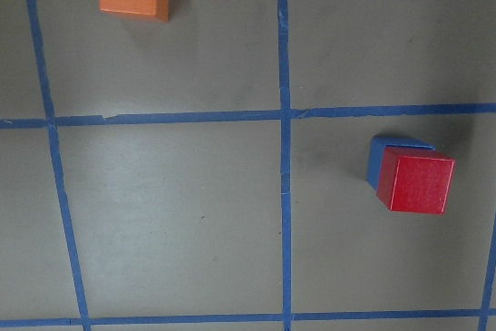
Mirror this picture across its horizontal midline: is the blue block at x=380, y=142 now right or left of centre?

right

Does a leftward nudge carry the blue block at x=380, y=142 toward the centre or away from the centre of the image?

toward the centre

